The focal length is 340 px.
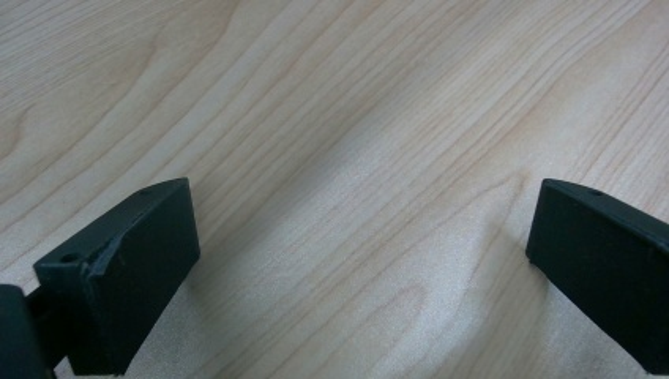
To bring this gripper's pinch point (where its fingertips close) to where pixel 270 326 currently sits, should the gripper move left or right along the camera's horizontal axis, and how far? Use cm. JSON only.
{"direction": "left", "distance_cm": 2.7}

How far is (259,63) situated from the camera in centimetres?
12.6

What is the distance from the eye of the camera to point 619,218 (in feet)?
0.210

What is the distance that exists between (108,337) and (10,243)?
0.072m

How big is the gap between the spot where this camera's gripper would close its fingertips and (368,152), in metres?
0.014

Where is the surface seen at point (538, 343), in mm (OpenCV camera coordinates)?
(52, 39, 87)

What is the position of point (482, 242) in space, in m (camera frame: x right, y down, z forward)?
(0.042, 0.015, 0.098)

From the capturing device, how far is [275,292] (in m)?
0.093

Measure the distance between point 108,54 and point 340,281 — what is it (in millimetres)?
121

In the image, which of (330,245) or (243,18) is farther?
(243,18)

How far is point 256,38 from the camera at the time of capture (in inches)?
5.15

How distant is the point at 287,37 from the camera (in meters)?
0.131

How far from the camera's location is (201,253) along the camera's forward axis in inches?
3.82

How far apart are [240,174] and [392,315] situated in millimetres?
61

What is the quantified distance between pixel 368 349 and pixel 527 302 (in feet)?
0.146

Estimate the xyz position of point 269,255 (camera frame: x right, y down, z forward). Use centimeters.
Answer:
(-1.9, 1.8, 9.7)

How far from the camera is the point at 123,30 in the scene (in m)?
0.133

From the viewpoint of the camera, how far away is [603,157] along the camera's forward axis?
0.355ft

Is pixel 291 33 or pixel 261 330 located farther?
pixel 291 33

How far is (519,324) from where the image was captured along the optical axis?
0.089m

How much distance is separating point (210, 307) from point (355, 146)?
0.064 meters

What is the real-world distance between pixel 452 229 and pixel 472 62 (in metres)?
0.066

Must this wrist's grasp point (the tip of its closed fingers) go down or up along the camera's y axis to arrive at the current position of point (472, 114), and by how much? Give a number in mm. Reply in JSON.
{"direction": "up", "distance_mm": 27}

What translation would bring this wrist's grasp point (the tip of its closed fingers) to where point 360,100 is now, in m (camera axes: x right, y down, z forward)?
(-0.001, -0.033, 0.007)

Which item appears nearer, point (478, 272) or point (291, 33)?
point (478, 272)
